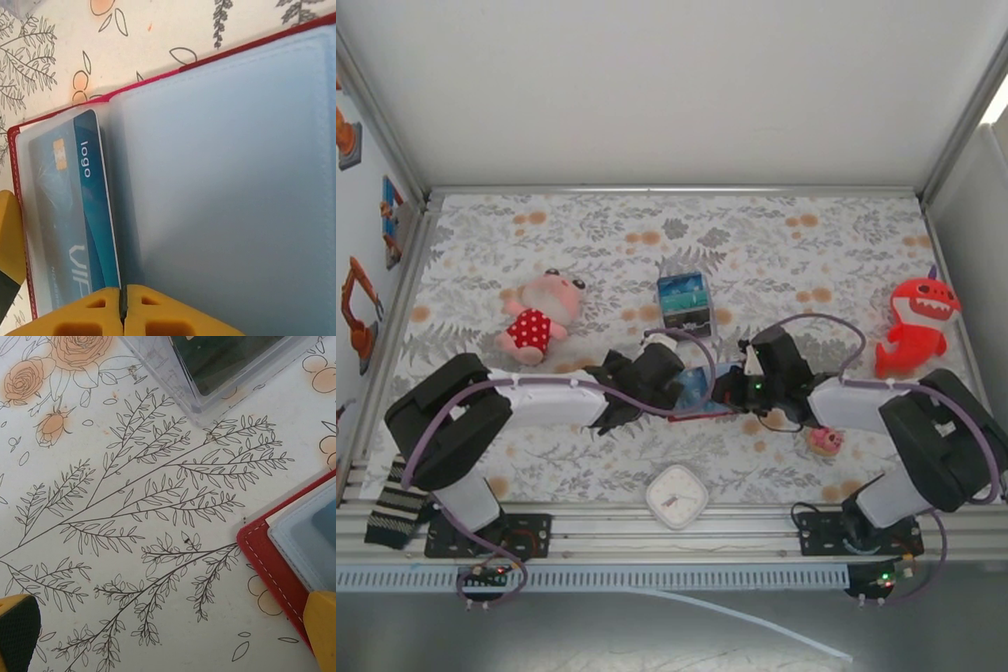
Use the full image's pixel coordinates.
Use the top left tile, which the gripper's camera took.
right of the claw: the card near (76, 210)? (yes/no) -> No
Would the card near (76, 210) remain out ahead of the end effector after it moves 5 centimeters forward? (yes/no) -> No
